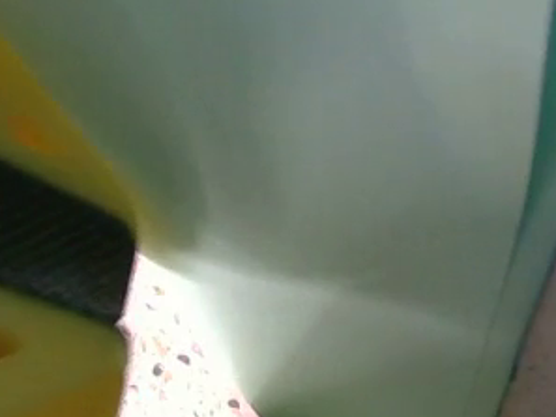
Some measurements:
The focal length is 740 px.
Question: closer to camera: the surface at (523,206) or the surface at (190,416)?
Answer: the surface at (523,206)

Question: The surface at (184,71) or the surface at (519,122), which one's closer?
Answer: the surface at (519,122)

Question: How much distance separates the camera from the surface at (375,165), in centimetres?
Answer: ~6.7 centimeters

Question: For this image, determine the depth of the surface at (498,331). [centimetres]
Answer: ~6.5 centimeters

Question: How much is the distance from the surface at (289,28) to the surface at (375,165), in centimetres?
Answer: ~1.5 centimeters

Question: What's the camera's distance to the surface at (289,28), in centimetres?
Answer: ~6.8 centimeters

